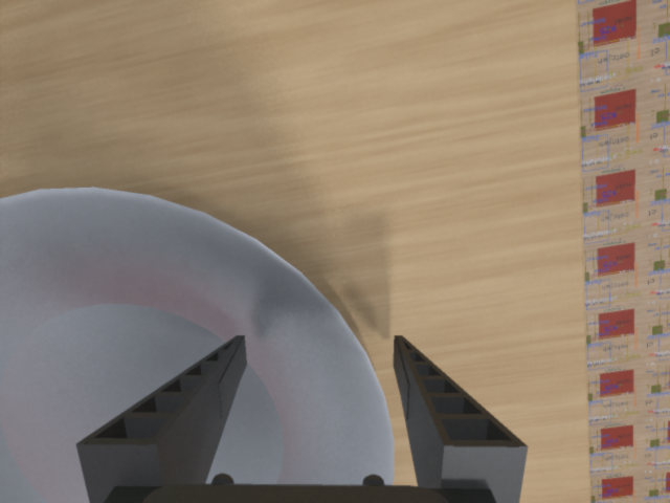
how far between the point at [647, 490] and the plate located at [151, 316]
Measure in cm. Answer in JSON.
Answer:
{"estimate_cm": 176.0}
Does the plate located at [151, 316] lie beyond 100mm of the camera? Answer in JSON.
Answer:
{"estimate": true}
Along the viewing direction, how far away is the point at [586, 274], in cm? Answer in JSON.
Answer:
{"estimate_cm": 107.4}
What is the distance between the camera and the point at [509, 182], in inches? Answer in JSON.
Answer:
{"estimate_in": 6.2}
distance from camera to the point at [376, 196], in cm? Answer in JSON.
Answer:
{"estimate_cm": 16.1}
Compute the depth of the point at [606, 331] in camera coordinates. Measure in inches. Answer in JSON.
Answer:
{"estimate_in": 43.9}
